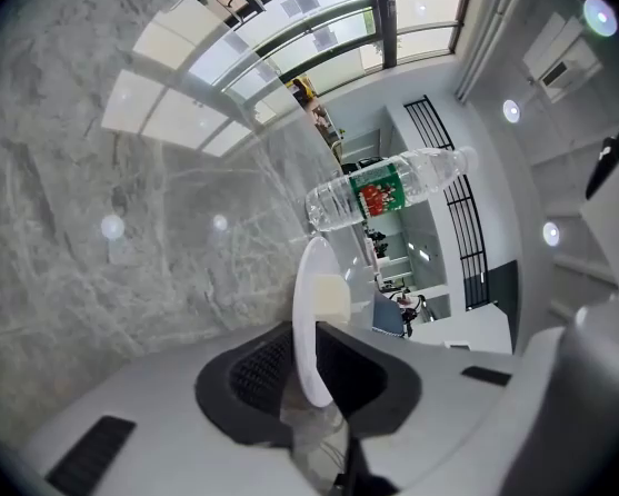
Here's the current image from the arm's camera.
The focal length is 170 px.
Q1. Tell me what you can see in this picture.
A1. A sideways wide-angle view shows my black gripper fingers at a thin white disc like a plate, with a pale block beside it and a clear plastic bottle with a green and red label on a grey marbled surface, in a bright room with large windows.

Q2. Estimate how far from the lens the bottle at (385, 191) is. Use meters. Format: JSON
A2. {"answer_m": 0.19}

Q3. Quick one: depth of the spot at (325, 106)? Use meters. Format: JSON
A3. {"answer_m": 3.20}

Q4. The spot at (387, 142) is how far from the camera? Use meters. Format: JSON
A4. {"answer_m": 4.61}

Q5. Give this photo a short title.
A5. Gripper, white disc and clear bottle

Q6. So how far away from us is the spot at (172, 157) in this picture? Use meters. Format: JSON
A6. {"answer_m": 0.07}

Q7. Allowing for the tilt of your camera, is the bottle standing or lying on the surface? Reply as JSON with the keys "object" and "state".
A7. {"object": "bottle", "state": "standing"}

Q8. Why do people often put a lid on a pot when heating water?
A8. A lid keeps heat and steam in, so the water boils sooner.

